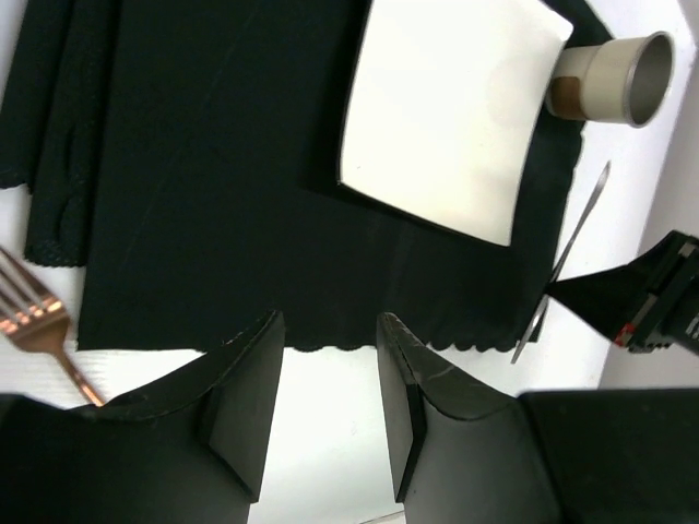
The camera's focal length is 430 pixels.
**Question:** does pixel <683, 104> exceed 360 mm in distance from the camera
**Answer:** yep

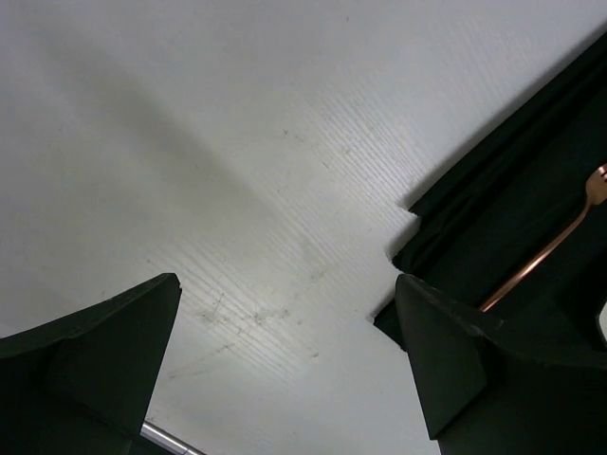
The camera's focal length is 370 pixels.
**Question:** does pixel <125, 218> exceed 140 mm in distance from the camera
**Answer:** yep

